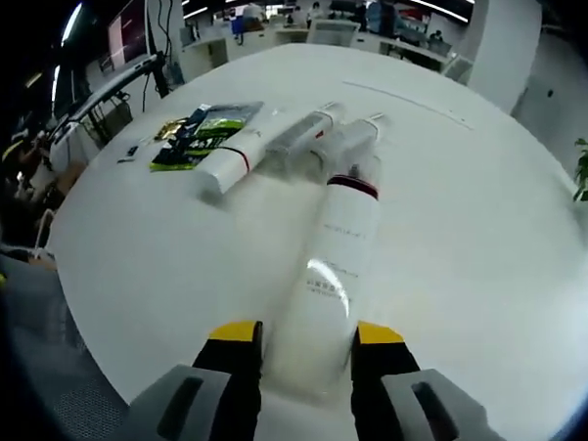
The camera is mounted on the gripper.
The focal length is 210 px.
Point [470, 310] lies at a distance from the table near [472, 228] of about 8.5 centimetres.
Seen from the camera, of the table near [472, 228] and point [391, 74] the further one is point [391, 74].
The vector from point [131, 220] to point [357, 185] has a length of 22.7 centimetres.
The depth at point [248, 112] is 26.7 centimetres.
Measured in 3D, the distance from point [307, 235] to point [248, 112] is 21.5 centimetres.
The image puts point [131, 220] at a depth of 17.6 centimetres.
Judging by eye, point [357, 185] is 12.6 centimetres from the camera.
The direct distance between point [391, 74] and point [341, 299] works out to 58.9 centimetres.
